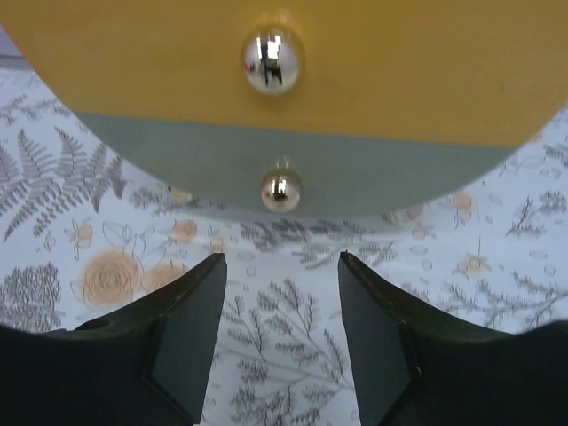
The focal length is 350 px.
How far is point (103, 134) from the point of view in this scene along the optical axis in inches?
7.15

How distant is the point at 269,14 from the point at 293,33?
0.010 metres

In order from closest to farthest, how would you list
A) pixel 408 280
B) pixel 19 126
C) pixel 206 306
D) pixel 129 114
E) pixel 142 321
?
pixel 142 321 < pixel 206 306 < pixel 129 114 < pixel 408 280 < pixel 19 126

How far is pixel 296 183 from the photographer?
183 millimetres

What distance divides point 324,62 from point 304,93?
0.050 feet

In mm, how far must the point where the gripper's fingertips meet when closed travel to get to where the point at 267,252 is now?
90

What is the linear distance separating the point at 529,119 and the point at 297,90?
94 millimetres

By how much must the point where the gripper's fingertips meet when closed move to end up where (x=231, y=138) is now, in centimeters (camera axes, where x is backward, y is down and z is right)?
(-1.9, -5.7, -2.4)

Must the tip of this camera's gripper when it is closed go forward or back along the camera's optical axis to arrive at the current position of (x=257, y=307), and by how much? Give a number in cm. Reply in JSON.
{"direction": "forward", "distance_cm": 7.4}

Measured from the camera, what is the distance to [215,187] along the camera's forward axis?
20.5cm

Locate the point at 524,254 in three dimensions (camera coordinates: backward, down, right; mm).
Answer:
(-231, 25, 161)

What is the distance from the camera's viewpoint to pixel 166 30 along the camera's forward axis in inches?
5.05

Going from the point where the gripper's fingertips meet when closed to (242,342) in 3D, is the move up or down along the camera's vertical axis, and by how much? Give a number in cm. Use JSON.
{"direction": "down", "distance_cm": 5.8}

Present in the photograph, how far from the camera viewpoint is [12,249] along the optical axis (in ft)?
0.807

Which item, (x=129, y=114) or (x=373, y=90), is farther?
(x=129, y=114)

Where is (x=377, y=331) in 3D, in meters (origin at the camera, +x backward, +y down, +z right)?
(-0.089, 0.029, 0.024)

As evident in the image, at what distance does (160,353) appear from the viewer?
0.075m

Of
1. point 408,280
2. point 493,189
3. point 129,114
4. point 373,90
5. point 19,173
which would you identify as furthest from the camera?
point 19,173

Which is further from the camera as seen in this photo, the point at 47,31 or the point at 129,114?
the point at 129,114

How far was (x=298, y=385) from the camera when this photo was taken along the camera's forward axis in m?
0.203

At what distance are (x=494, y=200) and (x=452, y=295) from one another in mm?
81

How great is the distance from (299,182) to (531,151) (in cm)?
20.1

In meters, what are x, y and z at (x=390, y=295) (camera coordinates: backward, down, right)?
(-0.097, 0.022, 0.029)

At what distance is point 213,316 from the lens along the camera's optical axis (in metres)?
0.127

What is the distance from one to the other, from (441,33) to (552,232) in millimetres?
193

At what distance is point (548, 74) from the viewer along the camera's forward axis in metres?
0.123
